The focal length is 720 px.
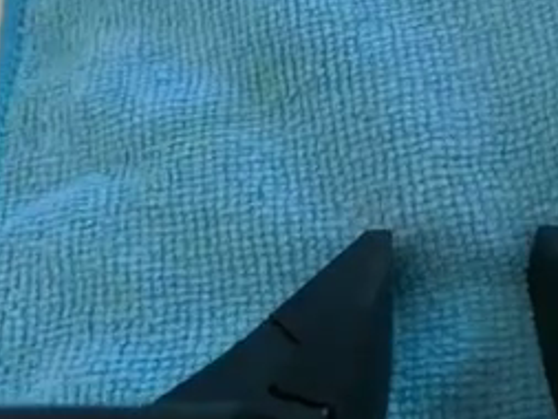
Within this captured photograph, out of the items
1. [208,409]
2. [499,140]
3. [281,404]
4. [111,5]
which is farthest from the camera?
[111,5]

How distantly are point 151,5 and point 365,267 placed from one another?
81mm

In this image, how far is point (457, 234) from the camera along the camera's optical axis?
0.108 meters

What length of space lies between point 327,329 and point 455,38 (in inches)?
2.62

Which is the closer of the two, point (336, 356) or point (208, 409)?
point (208, 409)

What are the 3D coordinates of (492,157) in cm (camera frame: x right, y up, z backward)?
(3.4, 0.8, -11.0)

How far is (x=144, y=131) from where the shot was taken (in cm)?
13.5

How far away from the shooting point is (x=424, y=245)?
0.110m

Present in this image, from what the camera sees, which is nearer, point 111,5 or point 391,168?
point 391,168

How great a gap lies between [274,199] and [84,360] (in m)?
0.040

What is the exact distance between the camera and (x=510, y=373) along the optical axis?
100 mm

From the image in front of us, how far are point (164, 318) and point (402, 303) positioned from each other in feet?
0.130

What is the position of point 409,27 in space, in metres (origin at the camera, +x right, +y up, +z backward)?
(0.023, 0.032, -0.123)

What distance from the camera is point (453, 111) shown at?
0.115 m

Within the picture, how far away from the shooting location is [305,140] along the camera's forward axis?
12.4cm

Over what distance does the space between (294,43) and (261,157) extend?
2.2 centimetres

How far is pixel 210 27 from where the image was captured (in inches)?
5.42

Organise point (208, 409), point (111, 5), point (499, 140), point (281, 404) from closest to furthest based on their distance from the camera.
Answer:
point (208, 409), point (281, 404), point (499, 140), point (111, 5)

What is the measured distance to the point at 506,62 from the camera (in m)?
0.115

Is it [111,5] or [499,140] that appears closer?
[499,140]

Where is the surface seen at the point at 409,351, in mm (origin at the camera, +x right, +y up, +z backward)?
(20, -21, -106)

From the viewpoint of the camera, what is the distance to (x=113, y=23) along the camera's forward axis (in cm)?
14.8
